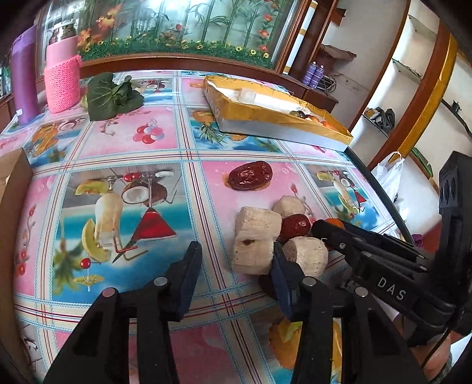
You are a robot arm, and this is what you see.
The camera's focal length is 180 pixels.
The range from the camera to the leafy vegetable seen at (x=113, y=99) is 20.2 cm.
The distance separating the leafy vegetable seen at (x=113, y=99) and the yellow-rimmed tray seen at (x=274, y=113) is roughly 24.6 cm.
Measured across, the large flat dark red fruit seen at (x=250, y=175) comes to 2.7 cm.
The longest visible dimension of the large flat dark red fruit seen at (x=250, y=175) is 4.6 cm.
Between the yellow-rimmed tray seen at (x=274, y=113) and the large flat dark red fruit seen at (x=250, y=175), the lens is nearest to the large flat dark red fruit.
